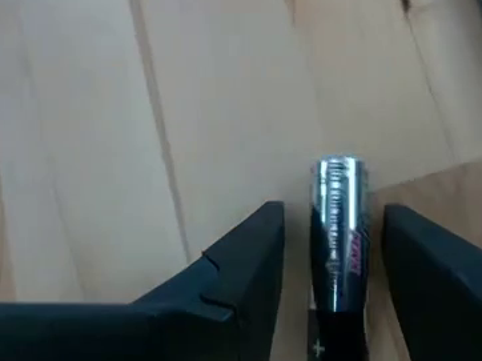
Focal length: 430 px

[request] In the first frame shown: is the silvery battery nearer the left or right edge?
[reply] Right
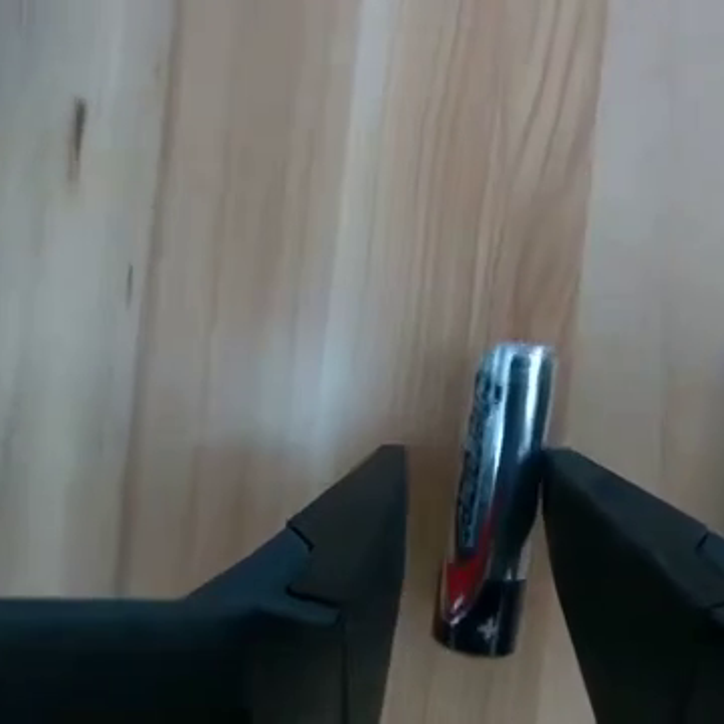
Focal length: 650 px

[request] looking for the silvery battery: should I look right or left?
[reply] Right
